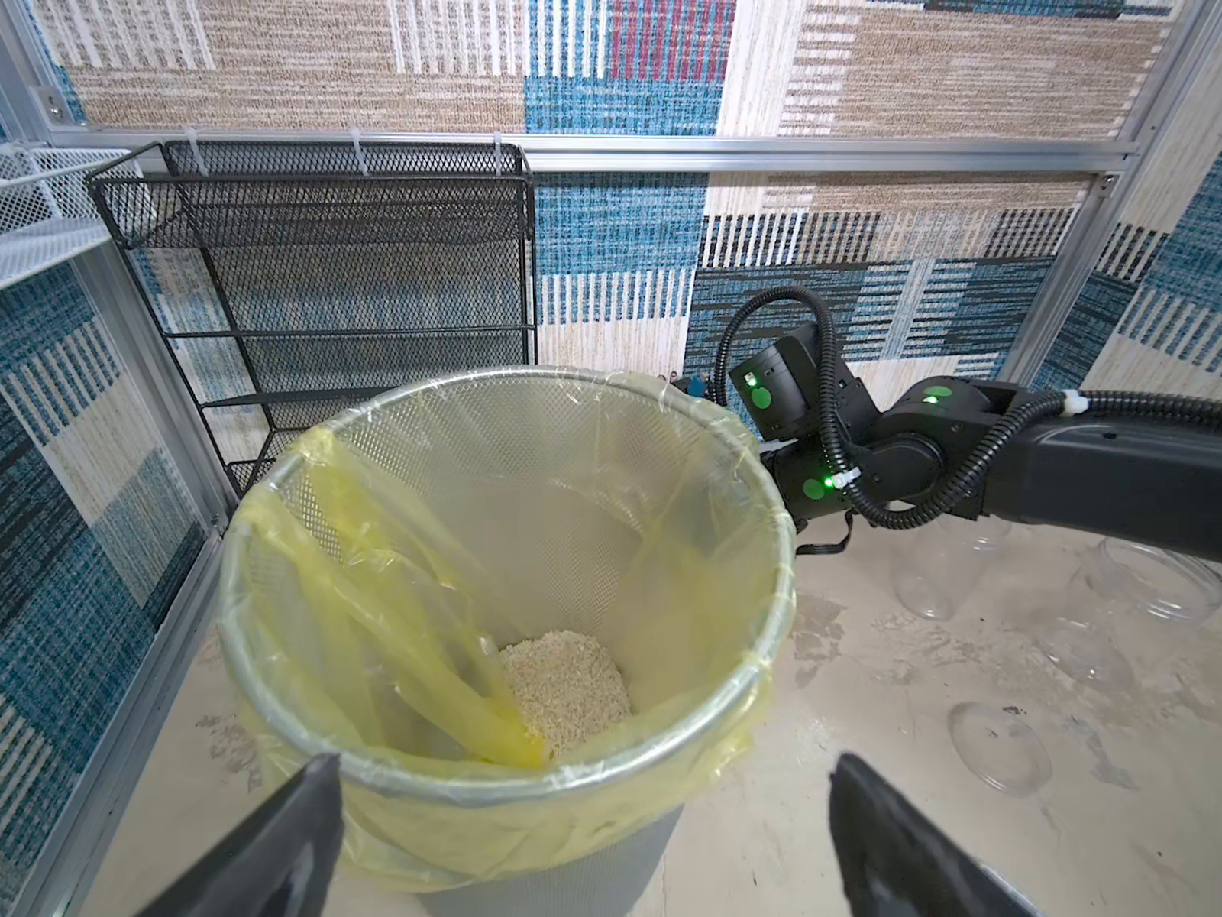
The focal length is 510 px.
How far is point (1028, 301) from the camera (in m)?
0.772
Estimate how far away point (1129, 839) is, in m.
0.388
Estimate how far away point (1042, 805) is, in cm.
40.2
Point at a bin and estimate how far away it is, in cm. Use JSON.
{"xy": [512, 504], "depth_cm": 38.9}
